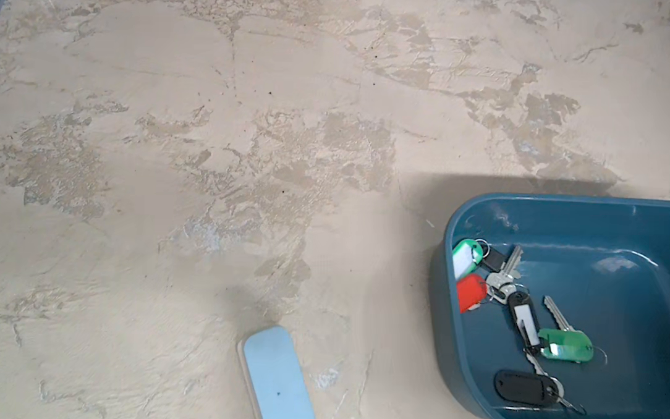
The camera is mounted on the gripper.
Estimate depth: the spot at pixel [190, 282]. 33.6 centimeters.
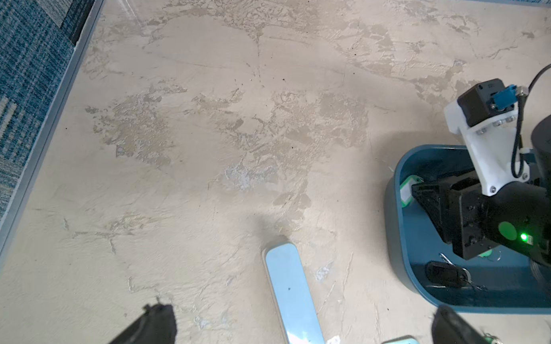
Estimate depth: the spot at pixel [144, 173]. 36.3 centimeters.
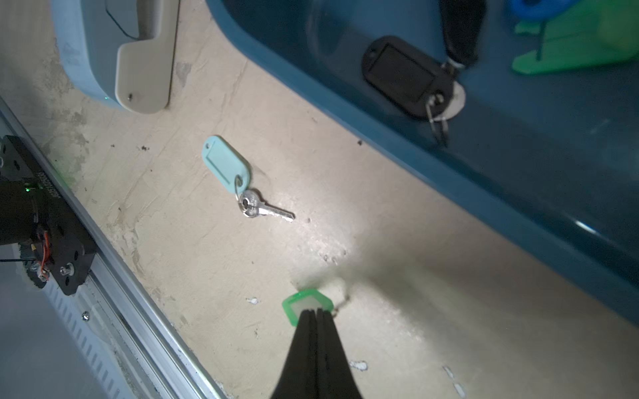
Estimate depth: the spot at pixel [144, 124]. 19.2 centimeters.
